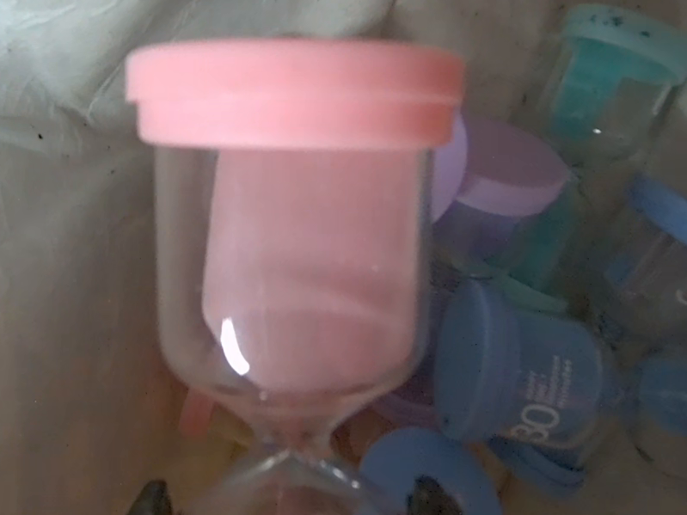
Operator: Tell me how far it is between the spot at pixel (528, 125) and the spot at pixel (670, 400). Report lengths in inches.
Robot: 3.9in.
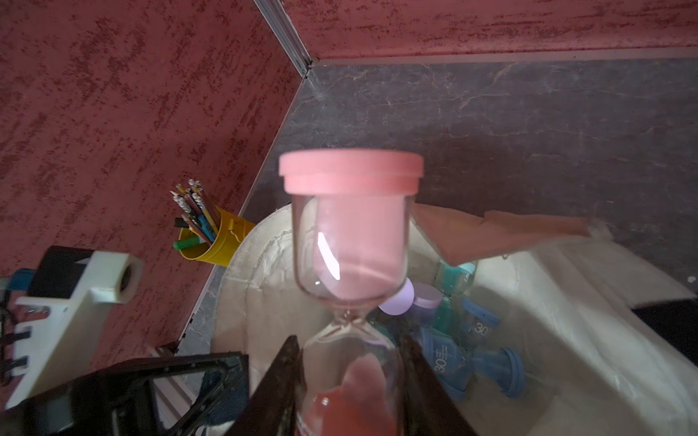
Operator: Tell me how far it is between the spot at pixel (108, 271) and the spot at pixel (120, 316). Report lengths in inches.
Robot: 15.5in.
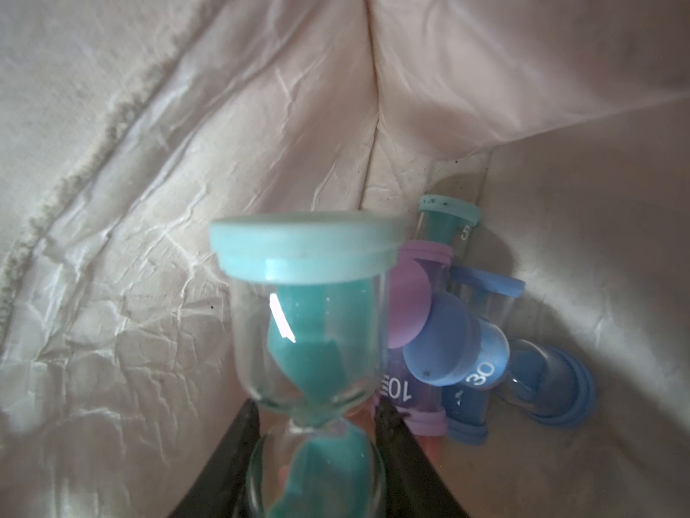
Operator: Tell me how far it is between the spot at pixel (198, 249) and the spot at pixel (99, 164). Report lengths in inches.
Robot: 2.4in.
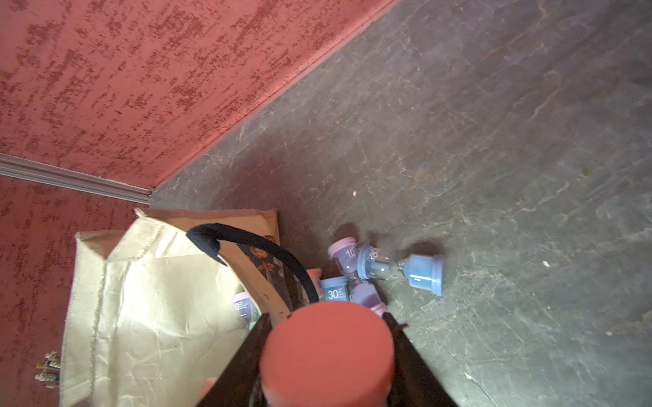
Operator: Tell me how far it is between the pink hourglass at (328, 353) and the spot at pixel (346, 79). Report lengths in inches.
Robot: 17.5in.
